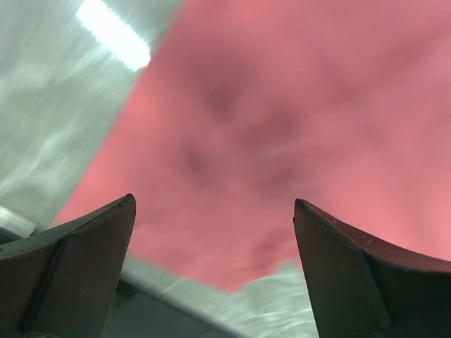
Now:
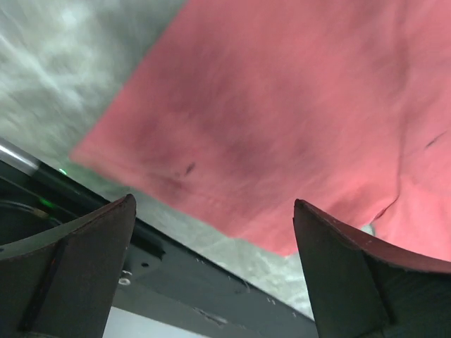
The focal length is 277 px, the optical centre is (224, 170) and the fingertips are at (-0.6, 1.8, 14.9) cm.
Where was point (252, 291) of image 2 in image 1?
[214, 332]
